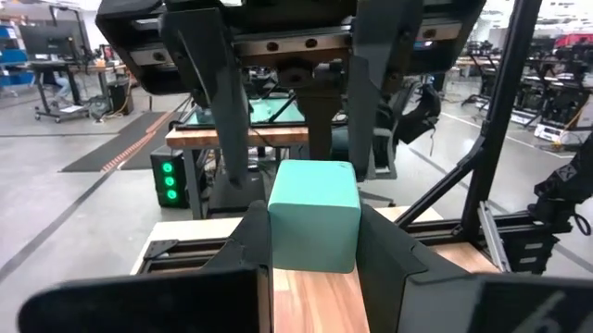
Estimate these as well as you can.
the light blue block near [313, 206] depth value:
95 millimeters
the light blue block near [313, 206] measured width:
29 millimeters
